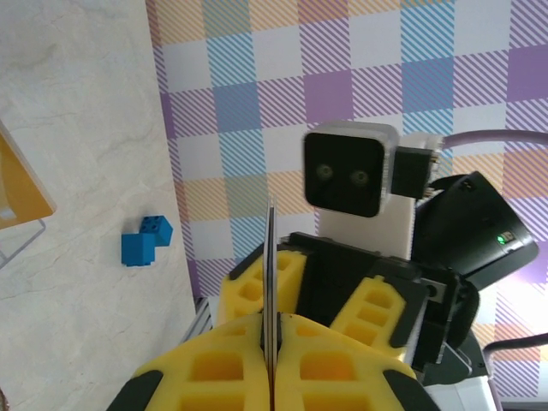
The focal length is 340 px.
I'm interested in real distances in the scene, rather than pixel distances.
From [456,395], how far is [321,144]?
258 mm

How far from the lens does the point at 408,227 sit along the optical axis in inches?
6.55

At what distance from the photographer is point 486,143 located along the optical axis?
0.612 m

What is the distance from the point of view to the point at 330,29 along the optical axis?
60.5 centimetres

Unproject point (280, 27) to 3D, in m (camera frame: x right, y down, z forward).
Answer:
(0.021, -0.329, 0.616)

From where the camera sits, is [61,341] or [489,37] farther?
[489,37]

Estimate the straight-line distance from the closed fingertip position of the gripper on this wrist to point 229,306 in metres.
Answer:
0.040

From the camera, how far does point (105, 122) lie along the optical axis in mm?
428

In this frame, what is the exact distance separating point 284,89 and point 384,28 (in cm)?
20.4

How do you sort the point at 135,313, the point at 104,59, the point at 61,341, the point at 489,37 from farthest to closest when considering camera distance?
1. the point at 489,37
2. the point at 135,313
3. the point at 104,59
4. the point at 61,341

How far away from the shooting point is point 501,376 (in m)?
0.721

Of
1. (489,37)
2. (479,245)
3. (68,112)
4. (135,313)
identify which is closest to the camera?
(479,245)

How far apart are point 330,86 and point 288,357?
0.627 metres

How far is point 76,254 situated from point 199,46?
45.9 cm

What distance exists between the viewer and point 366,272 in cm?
16.8

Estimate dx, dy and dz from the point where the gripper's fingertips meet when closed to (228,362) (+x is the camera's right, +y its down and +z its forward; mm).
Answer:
(-9, -3, -23)

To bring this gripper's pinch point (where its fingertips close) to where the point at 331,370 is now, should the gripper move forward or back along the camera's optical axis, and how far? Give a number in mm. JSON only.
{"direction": "back", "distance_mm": 22}

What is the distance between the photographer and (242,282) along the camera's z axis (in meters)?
0.143

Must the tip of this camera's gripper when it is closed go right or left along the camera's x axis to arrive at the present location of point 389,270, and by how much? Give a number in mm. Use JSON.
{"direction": "right", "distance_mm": 53}

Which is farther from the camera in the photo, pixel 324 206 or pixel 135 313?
pixel 135 313

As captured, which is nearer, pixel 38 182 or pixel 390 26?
pixel 38 182

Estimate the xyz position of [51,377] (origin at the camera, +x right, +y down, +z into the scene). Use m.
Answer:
(-0.206, 0.162, 0.316)

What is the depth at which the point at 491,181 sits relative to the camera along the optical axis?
2.058 ft

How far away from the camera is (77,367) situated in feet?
1.145

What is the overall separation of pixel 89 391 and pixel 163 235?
21.2cm

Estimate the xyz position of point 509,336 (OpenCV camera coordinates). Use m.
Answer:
(0.507, 0.274, 0.700)

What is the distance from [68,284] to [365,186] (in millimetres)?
327
